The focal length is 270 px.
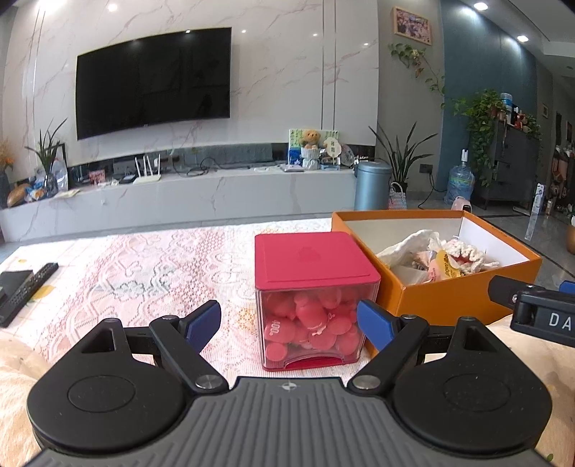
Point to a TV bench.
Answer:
(180,198)

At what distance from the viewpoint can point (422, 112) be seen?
6.454 feet

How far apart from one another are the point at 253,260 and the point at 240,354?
221mm

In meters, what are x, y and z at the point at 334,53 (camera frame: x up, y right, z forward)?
(1.399, 0.340, 1.644)

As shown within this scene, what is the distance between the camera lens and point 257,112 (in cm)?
174.5

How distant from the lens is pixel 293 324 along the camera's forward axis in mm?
252

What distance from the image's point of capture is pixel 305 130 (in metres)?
1.843

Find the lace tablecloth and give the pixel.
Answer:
(151,266)

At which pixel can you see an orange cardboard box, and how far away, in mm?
[442, 302], 240 mm

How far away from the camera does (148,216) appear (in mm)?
1639

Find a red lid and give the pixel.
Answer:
(316, 262)

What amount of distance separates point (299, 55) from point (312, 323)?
196.2 centimetres

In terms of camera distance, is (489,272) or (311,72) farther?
(311,72)

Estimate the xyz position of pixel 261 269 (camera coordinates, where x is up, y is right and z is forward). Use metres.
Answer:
(-0.028, -0.025, 0.249)

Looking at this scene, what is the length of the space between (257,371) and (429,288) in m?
0.198

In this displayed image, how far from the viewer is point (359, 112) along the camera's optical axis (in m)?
1.880

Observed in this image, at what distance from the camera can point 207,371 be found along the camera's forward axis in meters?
0.064

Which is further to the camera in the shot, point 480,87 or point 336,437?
point 480,87

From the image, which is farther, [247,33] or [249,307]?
[247,33]

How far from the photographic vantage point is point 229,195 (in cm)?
171.4

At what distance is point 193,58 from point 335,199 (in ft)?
4.633
